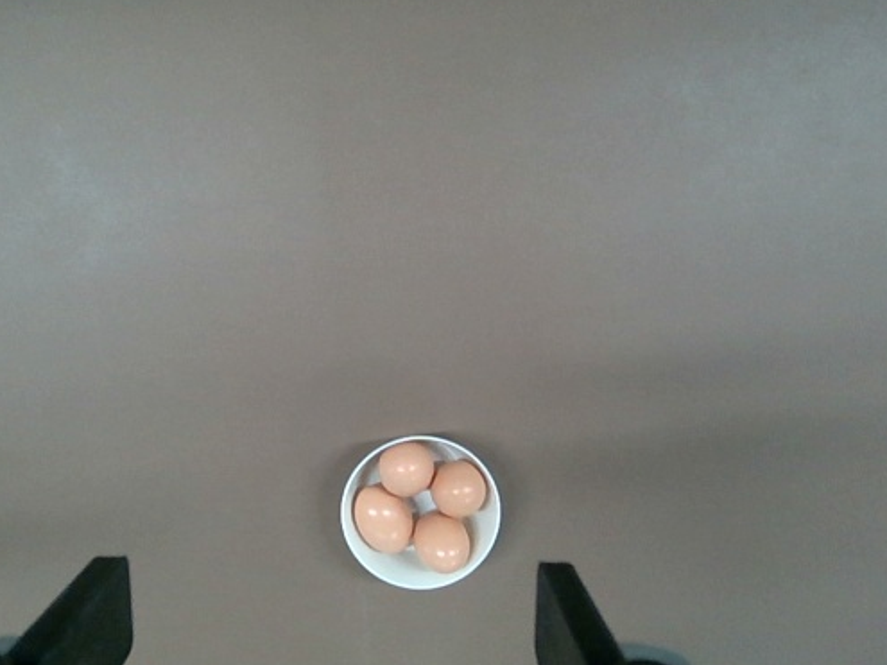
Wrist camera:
Q1. what's the forward distance to the bowl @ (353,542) from the fingertips along the tool axis
A1. 345 mm

